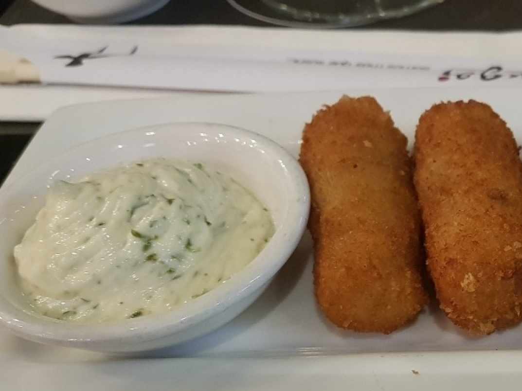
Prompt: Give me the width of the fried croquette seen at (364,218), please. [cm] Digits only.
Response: 3.2

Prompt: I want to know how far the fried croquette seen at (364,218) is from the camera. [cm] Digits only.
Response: 29.1

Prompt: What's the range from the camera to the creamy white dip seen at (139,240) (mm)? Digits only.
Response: 266

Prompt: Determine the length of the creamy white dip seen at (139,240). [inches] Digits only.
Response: 2.7

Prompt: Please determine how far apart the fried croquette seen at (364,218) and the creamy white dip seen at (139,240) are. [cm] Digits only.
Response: 6.6

